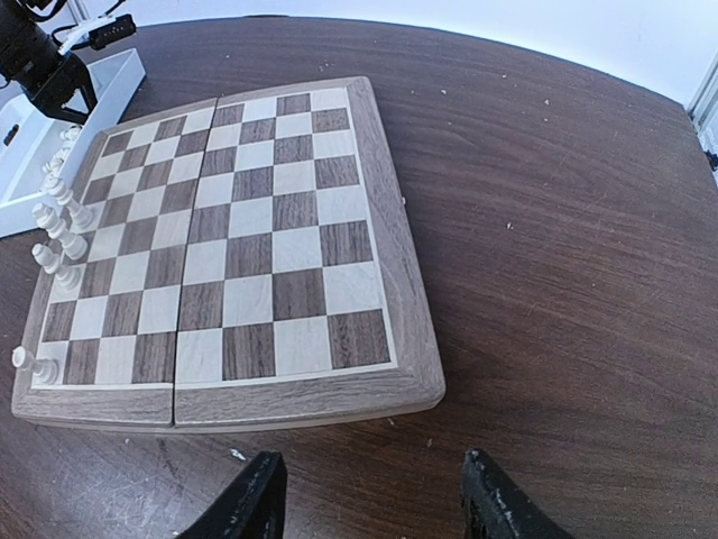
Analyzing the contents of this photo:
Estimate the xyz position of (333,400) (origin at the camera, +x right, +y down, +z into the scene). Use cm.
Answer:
(-1.5, 6.6, 17.9)

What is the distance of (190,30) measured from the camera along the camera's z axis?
0.49 m

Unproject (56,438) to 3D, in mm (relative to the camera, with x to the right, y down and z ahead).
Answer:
(-212, 119, 184)

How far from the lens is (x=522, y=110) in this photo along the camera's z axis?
1.105 feet

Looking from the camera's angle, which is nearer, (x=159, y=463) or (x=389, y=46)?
(x=159, y=463)

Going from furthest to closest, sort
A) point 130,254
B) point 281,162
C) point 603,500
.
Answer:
point 281,162 → point 130,254 → point 603,500

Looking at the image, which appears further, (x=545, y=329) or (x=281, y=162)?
(x=281, y=162)

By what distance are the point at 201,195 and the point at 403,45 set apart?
31.5 centimetres

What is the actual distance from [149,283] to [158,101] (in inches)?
11.01

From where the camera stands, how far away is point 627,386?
0.20 meters

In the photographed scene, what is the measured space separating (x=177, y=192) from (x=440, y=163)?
206 mm

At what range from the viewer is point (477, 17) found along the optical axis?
0.43 metres

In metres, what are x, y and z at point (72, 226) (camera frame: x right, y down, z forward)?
(-0.239, -0.033, 0.248)

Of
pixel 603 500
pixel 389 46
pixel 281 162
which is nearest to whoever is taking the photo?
pixel 603 500

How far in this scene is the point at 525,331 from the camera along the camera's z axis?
0.721 ft

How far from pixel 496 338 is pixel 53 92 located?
1.490ft

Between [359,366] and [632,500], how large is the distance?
0.615 ft

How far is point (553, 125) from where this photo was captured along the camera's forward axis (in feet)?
1.07

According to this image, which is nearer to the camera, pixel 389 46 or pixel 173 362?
pixel 173 362

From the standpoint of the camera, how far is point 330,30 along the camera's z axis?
1.451 ft

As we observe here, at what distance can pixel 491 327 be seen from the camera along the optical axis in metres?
0.22

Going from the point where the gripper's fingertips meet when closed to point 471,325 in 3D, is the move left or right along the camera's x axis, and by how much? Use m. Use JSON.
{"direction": "right", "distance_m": 0.064}

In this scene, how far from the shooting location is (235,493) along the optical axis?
6.8 centimetres

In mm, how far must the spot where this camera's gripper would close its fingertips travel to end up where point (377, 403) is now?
87

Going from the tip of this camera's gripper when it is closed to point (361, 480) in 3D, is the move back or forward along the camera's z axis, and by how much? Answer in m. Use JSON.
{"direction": "forward", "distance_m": 0.088}

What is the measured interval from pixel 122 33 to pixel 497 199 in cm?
42.3

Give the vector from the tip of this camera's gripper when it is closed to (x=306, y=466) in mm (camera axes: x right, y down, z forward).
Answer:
(-32, 53, 92)
